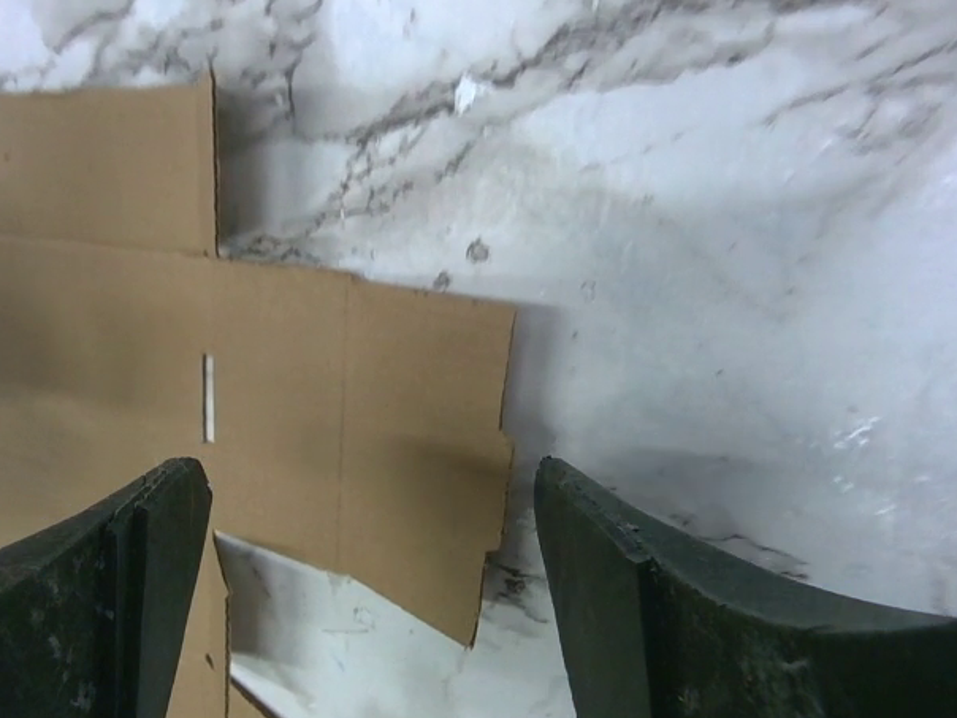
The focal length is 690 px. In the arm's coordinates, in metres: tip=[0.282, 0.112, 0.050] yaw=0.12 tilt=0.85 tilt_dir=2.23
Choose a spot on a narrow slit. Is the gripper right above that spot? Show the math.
Narrow slit: at (208, 360)
Going straight down, the gripper lands at: (442, 436)
Gap right in the picture: about -0.084 m
Gap up in the picture: about 0.014 m
Picture right, in the arm's axes = (cos(yaw), sin(yaw)) = (cos(0.12), sin(0.12)) = (0.993, 0.120)
Picture up, in the arm's axes = (-sin(yaw), cos(yaw)) = (-0.120, 0.993)
Move = gap right * picture right + gap up * picture up = -0.084 * (0.993, 0.120) + 0.014 * (-0.120, 0.993) = (-0.085, 0.004) m
New position = tip + move = (0.282, 0.112) + (-0.085, 0.004) = (0.197, 0.116) m
Length of the move = sqrt((-0.085)^2 + 0.004^2) = 0.085 m
Lined up (within 0.02 m)? 0.085 >= 0.02, so no
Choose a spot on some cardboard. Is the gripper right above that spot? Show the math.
Cardboard: at (311, 376)
Going straight down, the gripper lands at: (442, 436)
Gap right in the picture: about -0.044 m
Gap up in the picture: about 0.012 m
Picture right, in the arm's axes = (cos(yaw), sin(yaw)) = (cos(0.12), sin(0.12)) = (0.993, 0.120)
Picture up, in the arm's axes = (-sin(yaw), cos(yaw)) = (-0.120, 0.993)
Move = gap right * picture right + gap up * picture up = -0.044 * (0.993, 0.120) + 0.012 * (-0.120, 0.993) = (-0.045, 0.007) m
New position = tip + move = (0.282, 0.112) + (-0.045, 0.007) = (0.237, 0.119) m
Length of the move = sqrt((-0.045)^2 + 0.007^2) = 0.046 m
Lined up (within 0.02 m)? 0.046 >= 0.02, so no
